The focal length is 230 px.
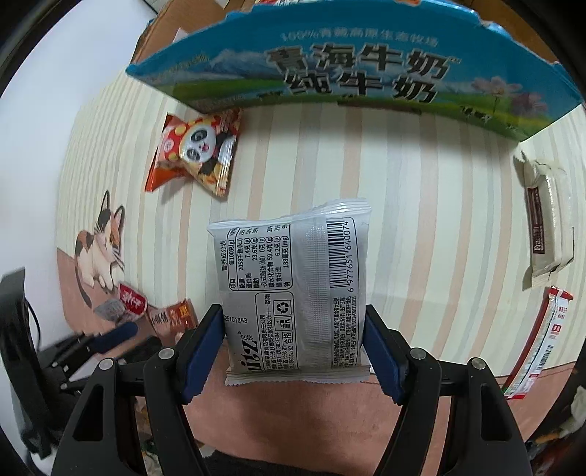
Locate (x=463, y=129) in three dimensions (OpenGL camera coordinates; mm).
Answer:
(140, 96, -127)

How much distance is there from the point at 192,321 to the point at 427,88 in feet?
0.924

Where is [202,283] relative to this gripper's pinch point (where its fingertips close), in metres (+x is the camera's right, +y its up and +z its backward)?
(-0.086, 0.001, -0.073)

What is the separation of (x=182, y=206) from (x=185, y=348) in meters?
0.166

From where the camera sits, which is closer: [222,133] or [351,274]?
[351,274]

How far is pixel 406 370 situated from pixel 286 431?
0.688ft

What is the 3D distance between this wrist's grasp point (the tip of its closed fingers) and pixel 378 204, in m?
0.094

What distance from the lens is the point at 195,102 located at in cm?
15.8

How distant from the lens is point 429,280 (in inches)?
5.76

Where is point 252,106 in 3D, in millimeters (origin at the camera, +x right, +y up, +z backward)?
(-35, 125, -171)

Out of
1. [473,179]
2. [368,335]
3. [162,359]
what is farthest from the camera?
[473,179]

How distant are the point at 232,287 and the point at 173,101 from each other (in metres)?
0.251

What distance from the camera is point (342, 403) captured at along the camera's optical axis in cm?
16.8

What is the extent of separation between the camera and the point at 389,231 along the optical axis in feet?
0.502

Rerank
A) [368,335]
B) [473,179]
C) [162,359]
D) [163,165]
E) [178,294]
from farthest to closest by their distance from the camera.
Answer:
[178,294]
[163,165]
[473,179]
[368,335]
[162,359]

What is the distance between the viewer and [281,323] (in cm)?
9.9

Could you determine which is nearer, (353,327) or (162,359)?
(162,359)

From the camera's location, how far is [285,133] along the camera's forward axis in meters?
0.168

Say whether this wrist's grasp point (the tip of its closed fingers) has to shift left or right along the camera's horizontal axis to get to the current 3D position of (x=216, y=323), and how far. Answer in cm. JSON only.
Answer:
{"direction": "left", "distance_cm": 3.6}

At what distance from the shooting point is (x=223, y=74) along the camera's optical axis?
0.118m

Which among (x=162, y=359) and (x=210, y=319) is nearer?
(x=162, y=359)

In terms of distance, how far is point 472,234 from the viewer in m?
0.133

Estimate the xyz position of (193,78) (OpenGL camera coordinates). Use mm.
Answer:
(-73, 124, -121)

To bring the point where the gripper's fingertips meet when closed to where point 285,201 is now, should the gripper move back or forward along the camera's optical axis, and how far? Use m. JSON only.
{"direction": "forward", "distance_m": 0.044}

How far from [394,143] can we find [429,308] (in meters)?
0.129

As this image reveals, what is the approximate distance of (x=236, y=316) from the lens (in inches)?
3.98

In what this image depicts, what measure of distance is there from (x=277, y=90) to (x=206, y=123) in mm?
63
